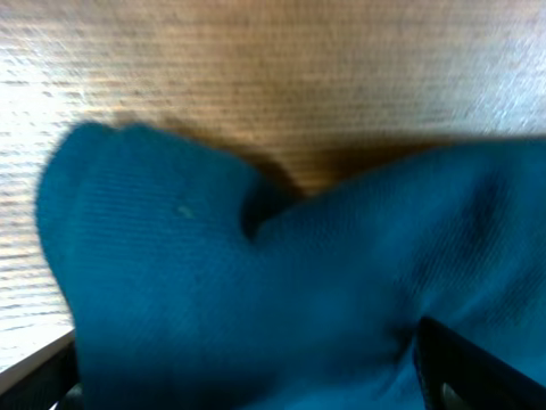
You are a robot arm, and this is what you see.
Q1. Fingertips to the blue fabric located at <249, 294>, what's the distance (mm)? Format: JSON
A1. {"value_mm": 15}

